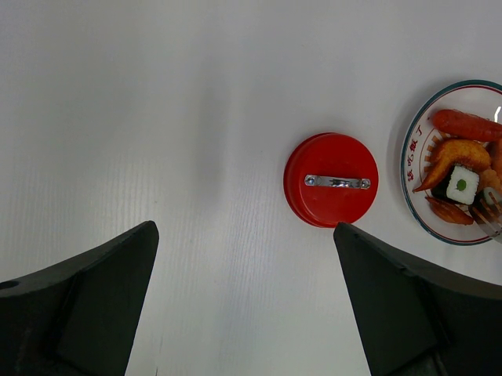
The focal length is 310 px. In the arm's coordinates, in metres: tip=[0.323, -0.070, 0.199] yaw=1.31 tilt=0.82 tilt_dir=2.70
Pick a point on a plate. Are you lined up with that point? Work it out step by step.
Plate: at (476, 97)
Going straight down, the gripper lands at: (216, 197)
Offset right in the image ≈ 0.310 m
Offset up in the image ≈ 0.123 m
Image right, in the arm's axes = (cos(yaw), sin(yaw)) = (cos(1.31), sin(1.31)) = (0.258, 0.966)
Image up, in the arm's axes = (-sin(yaw), cos(yaw)) = (-0.966, 0.258)
Move = offset right * image right + offset up * image up = 0.310 * (0.258, 0.966) + 0.123 * (-0.966, 0.258) = (-0.039, 0.331) m
Goal = tip + move = (0.323, -0.070) + (-0.039, 0.331) = (0.284, 0.261) m
Distance to move = sqrt((-0.039)^2 + 0.331^2) = 0.333 m
Lined up (within 0.02 m)? 0.333 >= 0.02, so no
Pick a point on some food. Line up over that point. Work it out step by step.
Food: at (466, 125)
Going straight down, the gripper lands at: (216, 197)
Offset right in the image ≈ 0.282 m
Offset up in the image ≈ 0.086 m
Image right, in the arm's axes = (cos(yaw), sin(yaw)) = (cos(1.31), sin(1.31)) = (0.258, 0.966)
Image up, in the arm's axes = (-sin(yaw), cos(yaw)) = (-0.966, 0.258)
Move = offset right * image right + offset up * image up = 0.282 * (0.258, 0.966) + 0.086 * (-0.966, 0.258) = (-0.010, 0.295) m
Goal = tip + move = (0.323, -0.070) + (-0.010, 0.295) = (0.313, 0.225) m
Distance to move = sqrt((-0.010)^2 + 0.295^2) = 0.295 m
Lined up before moving (within 0.02 m)? 0.295 >= 0.02, so no
